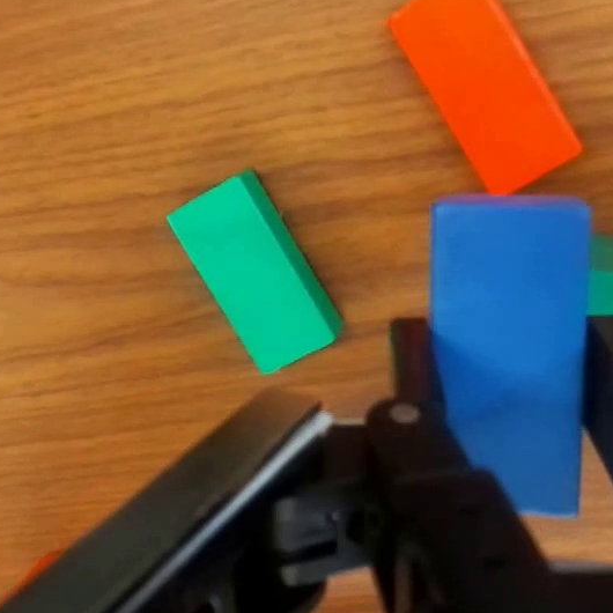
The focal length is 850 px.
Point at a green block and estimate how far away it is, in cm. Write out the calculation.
Position in the image: (227, 226)
Endpoints: (207, 191), (305, 356)
Size in pixels = √((305 - 207)² + (356 - 191)²) = 192 px
True size ≈ 6.0 cm
Depth = focal length · true size / size in pixels = 850 · 6.0 / 192 = 26.6 cm
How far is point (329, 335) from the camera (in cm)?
26.6
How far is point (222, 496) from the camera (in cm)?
10.4
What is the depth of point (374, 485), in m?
0.12
